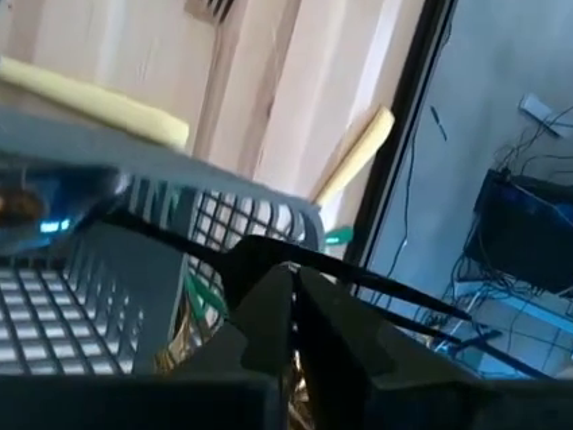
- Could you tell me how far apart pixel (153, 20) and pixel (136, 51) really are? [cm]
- 2.0 cm
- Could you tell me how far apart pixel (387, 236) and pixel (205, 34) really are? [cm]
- 165.7 cm
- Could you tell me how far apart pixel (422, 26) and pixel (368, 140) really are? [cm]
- 11.7 cm
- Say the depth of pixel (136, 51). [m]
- 0.245 m
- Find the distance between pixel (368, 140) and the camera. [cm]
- 39.0 cm
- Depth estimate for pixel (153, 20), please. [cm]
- 24.6 cm
